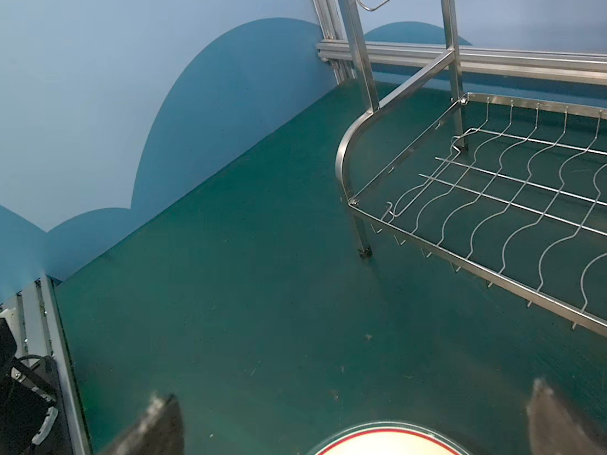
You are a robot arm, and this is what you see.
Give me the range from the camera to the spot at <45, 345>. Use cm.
56.4cm or so.
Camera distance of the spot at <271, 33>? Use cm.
Close to 76.9cm.
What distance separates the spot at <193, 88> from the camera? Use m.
Somewhere near 0.723m.
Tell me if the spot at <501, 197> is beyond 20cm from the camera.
Yes
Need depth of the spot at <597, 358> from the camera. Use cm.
29.2cm from the camera.
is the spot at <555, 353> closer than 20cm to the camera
No
